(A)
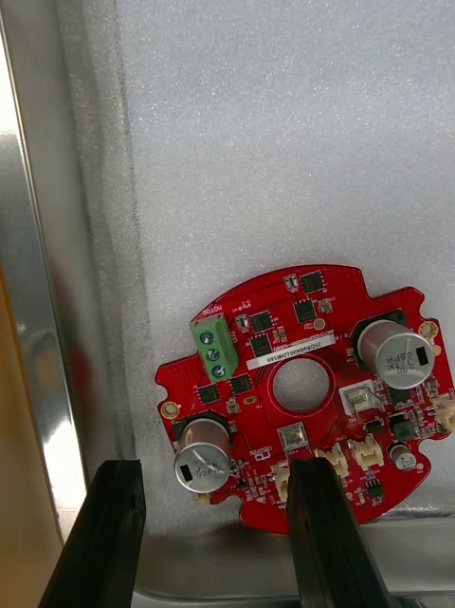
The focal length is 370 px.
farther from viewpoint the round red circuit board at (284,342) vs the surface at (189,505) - the surface at (189,505)
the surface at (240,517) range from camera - 126 mm
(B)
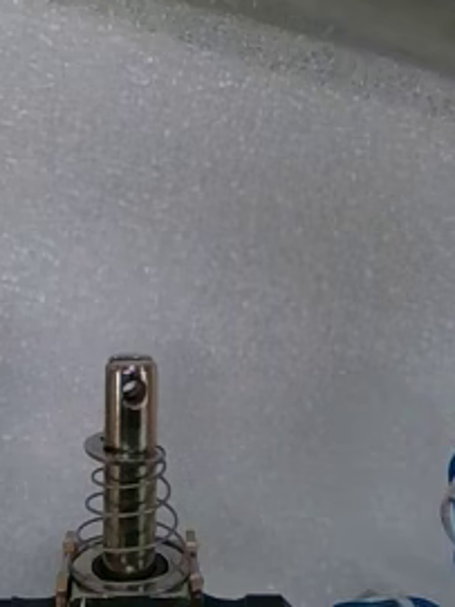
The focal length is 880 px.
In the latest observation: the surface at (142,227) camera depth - 109 mm
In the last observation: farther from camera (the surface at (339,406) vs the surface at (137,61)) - the surface at (339,406)
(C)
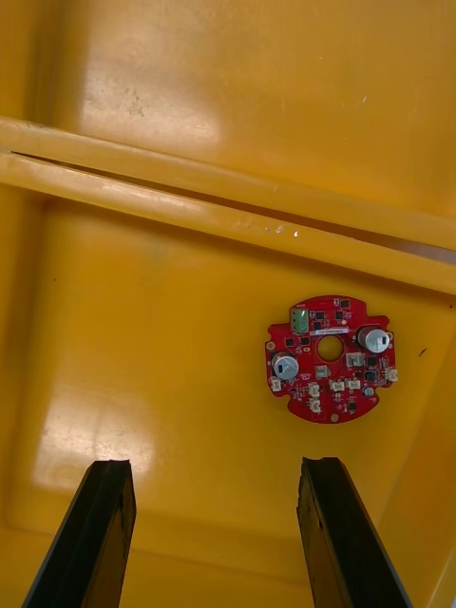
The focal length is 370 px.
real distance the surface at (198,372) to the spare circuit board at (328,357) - 95 mm
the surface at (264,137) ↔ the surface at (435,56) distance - 116 mm
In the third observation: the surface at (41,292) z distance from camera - 261 mm
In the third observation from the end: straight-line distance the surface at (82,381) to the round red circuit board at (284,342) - 60 mm
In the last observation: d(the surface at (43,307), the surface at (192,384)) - 120 mm
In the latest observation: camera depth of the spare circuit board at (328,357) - 266 mm
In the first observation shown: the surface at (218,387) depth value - 117 mm
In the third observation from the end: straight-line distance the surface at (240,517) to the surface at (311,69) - 139 mm
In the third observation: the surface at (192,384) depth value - 276 mm
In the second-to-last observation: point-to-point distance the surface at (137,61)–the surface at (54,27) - 11 mm
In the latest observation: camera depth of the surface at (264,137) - 241 mm
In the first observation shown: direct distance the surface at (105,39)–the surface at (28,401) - 96 mm
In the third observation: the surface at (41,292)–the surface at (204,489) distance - 195 mm
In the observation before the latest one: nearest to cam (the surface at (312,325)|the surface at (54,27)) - the surface at (54,27)
